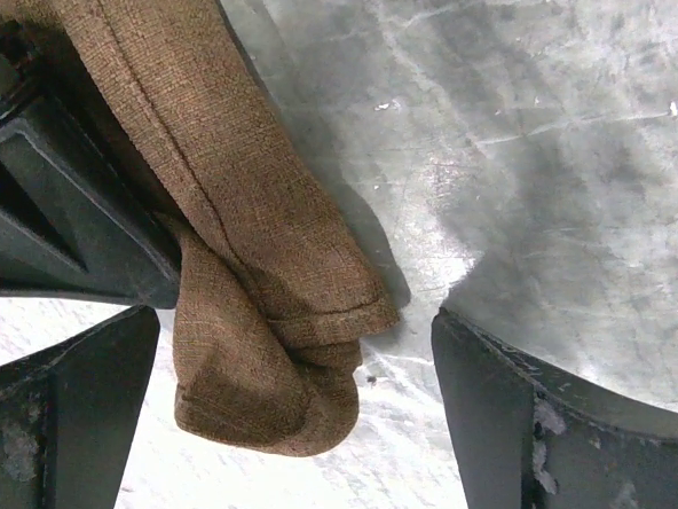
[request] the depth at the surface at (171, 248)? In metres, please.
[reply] 0.159 metres
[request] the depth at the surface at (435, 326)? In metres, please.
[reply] 0.144 metres
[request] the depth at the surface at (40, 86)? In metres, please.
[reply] 0.129 metres
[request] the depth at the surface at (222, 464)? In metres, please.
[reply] 0.258 metres
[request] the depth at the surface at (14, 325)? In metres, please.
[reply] 0.302 metres
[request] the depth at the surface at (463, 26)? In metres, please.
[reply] 0.114 metres
